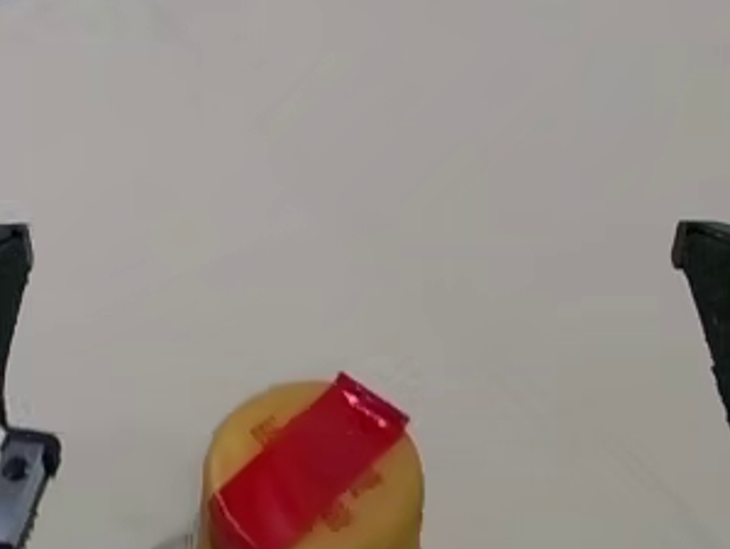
true distance the yellow cap @ <311, 518> to point <518, 264> - 28.2 cm
range to point <518, 264> - 39.8 cm
nearer item, point <416, 252> vs the yellow cap @ <311, 518> - The yellow cap @ <311, 518>
more distant of point <411, 186> / point <484, 67> - Point <484, 67>
